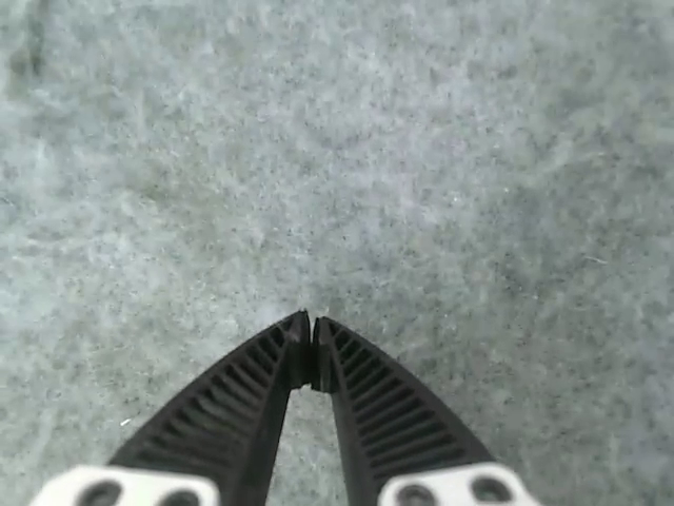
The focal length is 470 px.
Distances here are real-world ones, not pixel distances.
**Measure the straight-line distance from the point at [176, 83] to the point at [484, 218]. Tell me briefly.**
Best guess: 4.1 in.

**What depth does the camera see the point at [81, 130] at? Tell me briefly.**
Close to 5.9 in.

**Which object lies further away from the lens, the point at [429, 443] or the point at [484, 218]? Tell me briefly.**
The point at [484, 218], I'd say.

**Would the point at [176, 83] be more than 2.6 in from the camera in this shot? (yes/no)**
yes

**Distance, the point at [429, 443] to the point at [81, 130]? Tell me briefly.**
Straight line: 5.4 in.

**What's the z-distance of the point at [646, 358] from the camera? Tell me briefly.**
Around 5.2 in.

**Find the distance between the point at [472, 140] and the camera. Tell me briefly.**
Approximately 5.6 in.

